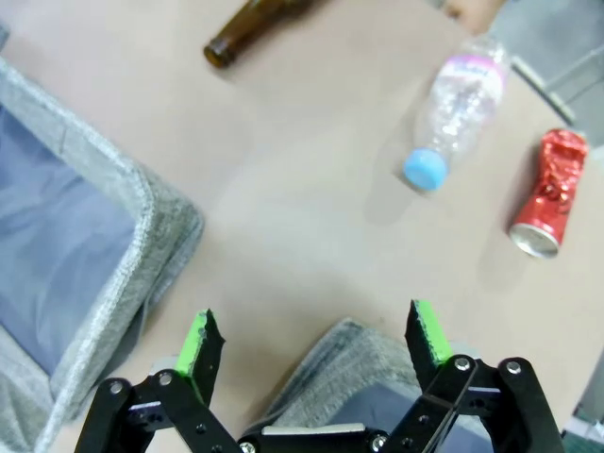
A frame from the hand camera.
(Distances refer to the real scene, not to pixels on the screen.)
how far between pixel x=109, y=419 and pixel x=327, y=159
Reply in plain English.
Measured in 3D, the distance from pixel x=109, y=419 to pixel x=327, y=159 is 22.8 cm.
Give me the direct distance from pixel x=133, y=214 to pixel x=251, y=117. Reply in plain English.
A string stretched from pixel x=133, y=214 to pixel x=251, y=117 would measure 11.6 cm.
Can you tell me which is farther away, pixel x=251, y=117 or pixel x=484, y=390? Reply in plain English.
Between pixel x=251, y=117 and pixel x=484, y=390, the one lying at greater depth is pixel x=251, y=117.
farther from camera: pixel x=487, y=169 or pixel x=133, y=214? Reply in plain English.
Of pixel x=487, y=169 and pixel x=133, y=214, the one sitting further away is pixel x=487, y=169.
Determine whether pixel x=327, y=159 is located at a distance greater than 11 cm from the camera. True or false?
true
